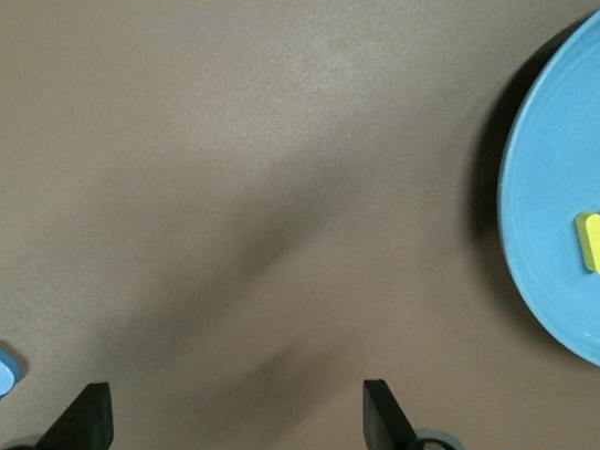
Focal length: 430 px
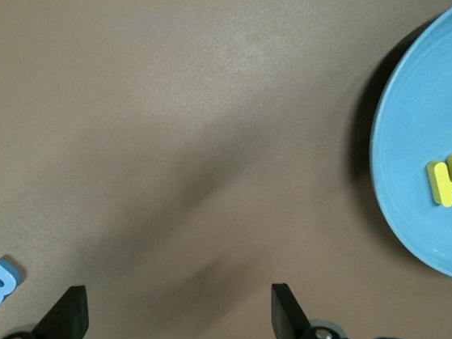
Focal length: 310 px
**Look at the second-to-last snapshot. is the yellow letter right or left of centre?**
Right

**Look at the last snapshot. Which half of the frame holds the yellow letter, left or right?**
Right

